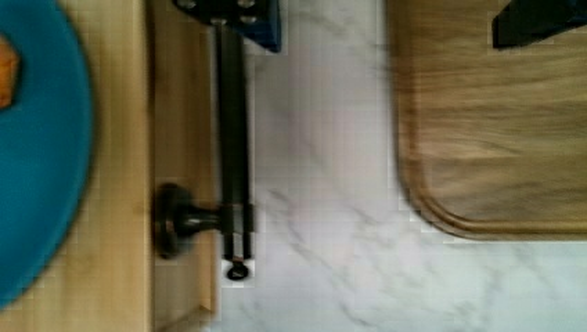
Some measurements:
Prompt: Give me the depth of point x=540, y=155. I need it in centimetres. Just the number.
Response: 34

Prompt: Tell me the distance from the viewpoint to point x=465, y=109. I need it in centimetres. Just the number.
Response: 35

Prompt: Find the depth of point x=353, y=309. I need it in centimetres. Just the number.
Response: 35

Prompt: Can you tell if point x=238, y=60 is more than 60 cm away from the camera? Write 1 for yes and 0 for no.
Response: 0

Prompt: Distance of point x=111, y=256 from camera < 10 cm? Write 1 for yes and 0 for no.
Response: 0

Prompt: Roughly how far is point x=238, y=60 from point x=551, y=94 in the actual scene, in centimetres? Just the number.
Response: 25

